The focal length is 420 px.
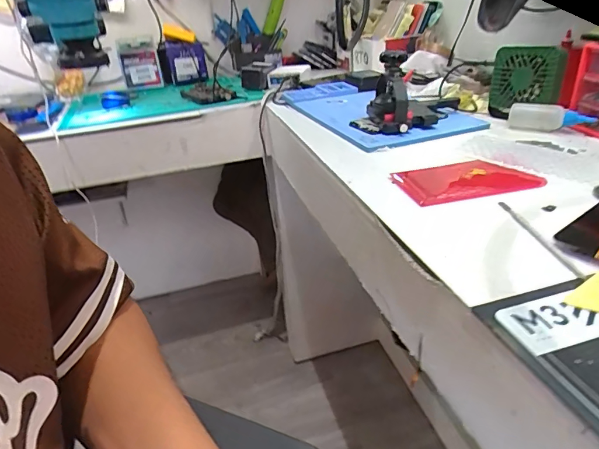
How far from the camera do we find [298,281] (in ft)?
3.980

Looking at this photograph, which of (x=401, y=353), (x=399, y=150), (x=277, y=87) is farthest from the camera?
(x=401, y=353)

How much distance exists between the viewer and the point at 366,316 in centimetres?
119.6

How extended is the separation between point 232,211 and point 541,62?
0.981 m

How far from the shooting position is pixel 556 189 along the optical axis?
461 millimetres

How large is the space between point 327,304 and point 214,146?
0.592 meters

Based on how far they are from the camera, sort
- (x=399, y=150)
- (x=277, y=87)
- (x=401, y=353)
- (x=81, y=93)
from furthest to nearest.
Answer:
1. (x=401, y=353)
2. (x=81, y=93)
3. (x=277, y=87)
4. (x=399, y=150)

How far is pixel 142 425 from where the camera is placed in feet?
0.804

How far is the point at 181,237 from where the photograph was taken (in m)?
1.551

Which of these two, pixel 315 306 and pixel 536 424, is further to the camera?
pixel 315 306

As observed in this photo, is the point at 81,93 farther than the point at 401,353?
No

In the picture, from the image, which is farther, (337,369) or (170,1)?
(337,369)

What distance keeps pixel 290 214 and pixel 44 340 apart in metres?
0.842

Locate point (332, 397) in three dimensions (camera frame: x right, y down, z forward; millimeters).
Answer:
(94, 496, 1209)

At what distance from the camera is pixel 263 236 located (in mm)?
1329

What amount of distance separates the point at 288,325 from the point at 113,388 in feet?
3.468

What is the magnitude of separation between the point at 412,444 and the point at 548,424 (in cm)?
91.3

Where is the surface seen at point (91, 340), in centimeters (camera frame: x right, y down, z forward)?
(-14.6, 8.1, 29.6)

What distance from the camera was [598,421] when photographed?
22.5 cm

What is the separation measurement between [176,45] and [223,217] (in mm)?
607

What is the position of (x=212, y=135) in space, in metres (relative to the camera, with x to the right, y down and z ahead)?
(-0.174, -0.179, 0.850)

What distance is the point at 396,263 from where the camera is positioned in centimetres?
41.4

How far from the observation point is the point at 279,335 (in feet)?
4.477
